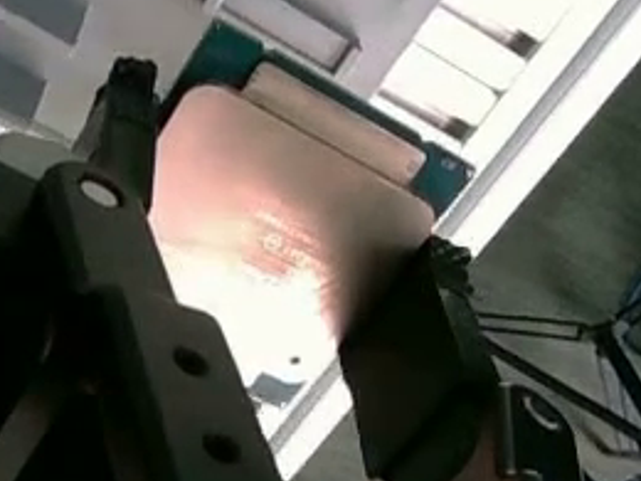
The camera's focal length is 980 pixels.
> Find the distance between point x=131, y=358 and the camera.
Approx. 8.2 centimeters
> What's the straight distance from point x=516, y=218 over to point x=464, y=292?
Approx. 130.9 centimeters
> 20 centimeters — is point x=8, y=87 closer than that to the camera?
Nope
